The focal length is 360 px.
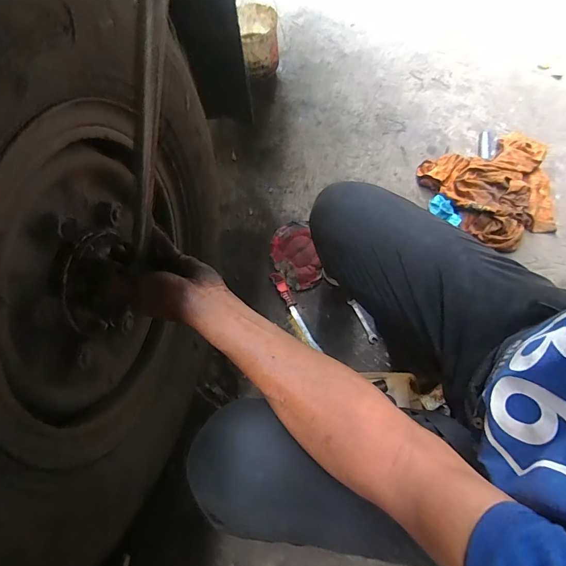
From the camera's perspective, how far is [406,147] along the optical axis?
1.022 metres

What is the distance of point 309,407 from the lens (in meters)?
0.324

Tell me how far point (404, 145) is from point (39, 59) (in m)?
0.947

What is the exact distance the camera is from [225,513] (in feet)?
1.085

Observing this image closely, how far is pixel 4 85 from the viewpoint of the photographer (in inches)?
9.72

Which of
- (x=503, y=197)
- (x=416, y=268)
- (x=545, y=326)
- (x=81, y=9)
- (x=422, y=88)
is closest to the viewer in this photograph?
(x=81, y=9)

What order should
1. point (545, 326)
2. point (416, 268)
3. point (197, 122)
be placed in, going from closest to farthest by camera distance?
point (545, 326)
point (416, 268)
point (197, 122)

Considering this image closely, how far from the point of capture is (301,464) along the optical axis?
0.320m

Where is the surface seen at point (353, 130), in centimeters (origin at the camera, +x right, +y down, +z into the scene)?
(20.2, -43.8, 104.9)

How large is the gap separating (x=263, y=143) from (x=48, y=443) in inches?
35.97

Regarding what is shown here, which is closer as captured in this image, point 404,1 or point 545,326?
point 545,326

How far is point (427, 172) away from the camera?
0.946m

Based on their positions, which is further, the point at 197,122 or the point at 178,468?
the point at 178,468

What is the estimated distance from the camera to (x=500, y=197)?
0.886 m

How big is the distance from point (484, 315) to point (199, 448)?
36.8 centimetres

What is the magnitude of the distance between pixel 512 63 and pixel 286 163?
951 millimetres

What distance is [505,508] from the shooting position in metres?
0.221

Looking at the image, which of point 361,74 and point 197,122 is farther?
point 361,74

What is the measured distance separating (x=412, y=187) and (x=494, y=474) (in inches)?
31.99

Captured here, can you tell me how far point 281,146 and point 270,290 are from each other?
0.443 meters

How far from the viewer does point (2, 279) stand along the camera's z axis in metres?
0.321

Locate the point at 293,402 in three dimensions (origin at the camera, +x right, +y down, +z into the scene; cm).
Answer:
(1.0, 11.1, 33.0)

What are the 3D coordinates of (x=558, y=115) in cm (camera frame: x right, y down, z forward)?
(78.3, -47.5, 103.3)
